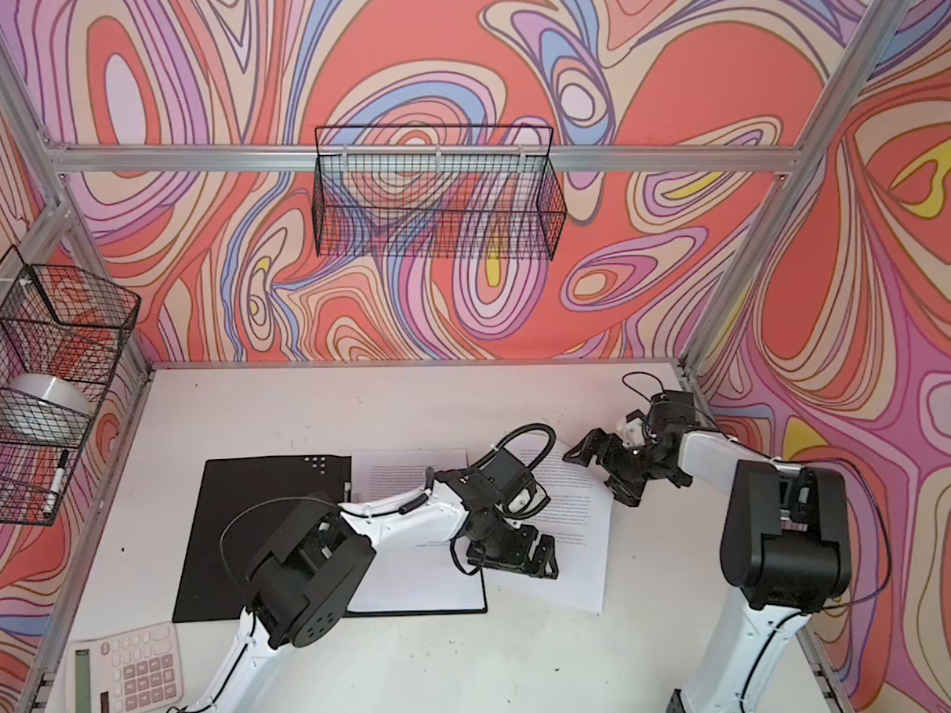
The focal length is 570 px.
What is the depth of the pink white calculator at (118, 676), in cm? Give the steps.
Endpoints: (67, 676), (168, 676)
True span ~ 13.3 cm
Apparent span = 168 - 67 = 101 px
Distance = focal length * true span / apparent span = 570 * 13.3 / 101 = 75.1 cm
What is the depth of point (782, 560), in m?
0.542
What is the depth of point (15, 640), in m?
0.844
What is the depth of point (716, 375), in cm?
121.1
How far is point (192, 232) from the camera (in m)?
1.037
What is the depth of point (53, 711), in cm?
80.1
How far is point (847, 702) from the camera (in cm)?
85.9
